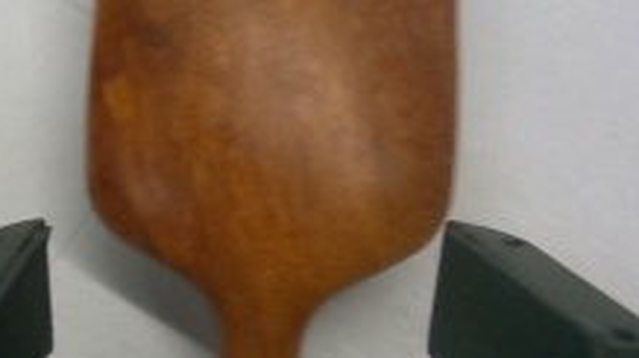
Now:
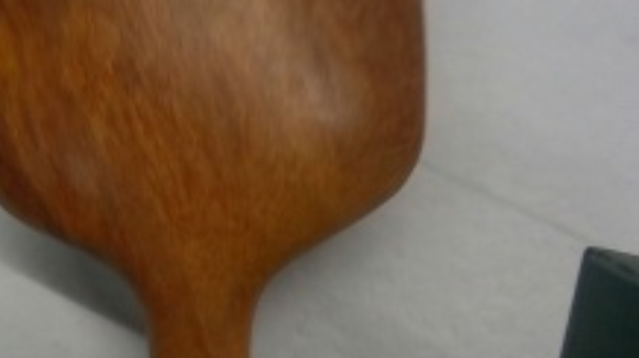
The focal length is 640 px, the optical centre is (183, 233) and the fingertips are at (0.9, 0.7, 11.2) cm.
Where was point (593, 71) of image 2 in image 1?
[582, 160]
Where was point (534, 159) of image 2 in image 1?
[531, 228]
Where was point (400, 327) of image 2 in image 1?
[413, 356]
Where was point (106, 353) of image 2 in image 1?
[168, 356]
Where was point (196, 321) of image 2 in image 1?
[262, 334]
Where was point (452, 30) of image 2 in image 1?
[474, 116]
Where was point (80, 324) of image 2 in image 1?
[146, 330]
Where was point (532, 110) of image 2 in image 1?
[532, 187]
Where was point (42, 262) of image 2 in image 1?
[117, 274]
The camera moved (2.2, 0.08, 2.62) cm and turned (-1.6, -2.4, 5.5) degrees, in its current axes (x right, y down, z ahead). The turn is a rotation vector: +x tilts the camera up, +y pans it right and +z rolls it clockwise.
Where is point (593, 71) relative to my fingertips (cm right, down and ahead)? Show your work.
Match in image 1: (582, 160)
Lens distortion: small
Corrected for the turn = (582, 160) rotated by (1.6, 2.4, -5.5) degrees = (612, 99)
Parallax in y = 99 − 71 = 28 px
Pixels from centre = 99 − 233 = -134 px
Depth = (focal length × move down − pixels from centre × move ahead) ÷ parallax = (640 × 0.08 − (-134) × 2.62) ÷ 28 = (51.2 − (-351.08)) ÷ 28 = 402.28 ÷ 28 = 14.4 cm
Right of the camera = (x − centre x) × depth ÷ focal length = (593 − 183) × 14.4 ÷ 640 = 9.2 cm
Down from the camera = (y − centre y) × depth ÷ focal length = (71 − 233) × 14.4 ÷ 640 = -3.6 cm
Offset = (right, down, depth) − fingertips = (9.2, -3.6, 14.4) − (0.9, 0.7, 11.2) = (8.3, -4.3, 3.2) cm
Between the fingers? no
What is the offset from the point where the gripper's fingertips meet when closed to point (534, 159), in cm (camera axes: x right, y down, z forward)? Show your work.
Match in image 1: (531, 228)
Lens distortion: small
Corrected for the turn = (531, 228) rotated by (1.6, 2.4, -5.5) degrees = (564, 174)
Parallax in x = 564 − 534 = 30 px
Pixels from centre = 564 − 183 = 381 px
Depth = (focal length × move right − pixels from centre × move ahead) ÷ parallax = (640 × 2.2 − 381 × 2.62) ÷ 30 = (1408 − 998.22) ÷ 30 = 409.78 ÷ 30 = 13.7 cm
Right of the camera = (x − centre x) × depth ÷ focal length = (534 − 183) × 13.7 ÷ 640 = 7.5 cm
Down from the camera = (y − centre y) × depth ÷ focal length = (159 − 233) × 13.7 ÷ 640 = -1.6 cm
Offset = (right, down, depth) − fingertips = (7.5, -1.6, 13.7) − (0.9, 0.7, 11.2) = (6.6, -2.3, 2.5) cm
Between the fingers? no
